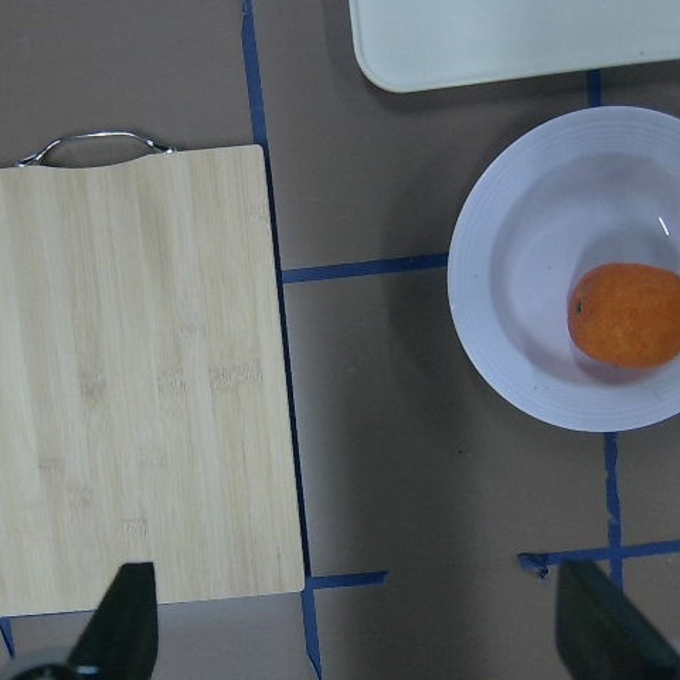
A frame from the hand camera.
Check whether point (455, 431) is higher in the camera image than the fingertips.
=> yes
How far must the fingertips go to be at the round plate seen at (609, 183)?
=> ~40.3cm
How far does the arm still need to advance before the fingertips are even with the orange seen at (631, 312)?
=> ~26.9cm
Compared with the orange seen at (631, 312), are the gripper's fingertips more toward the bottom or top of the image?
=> bottom
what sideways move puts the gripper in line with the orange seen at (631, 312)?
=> right: 19.7cm
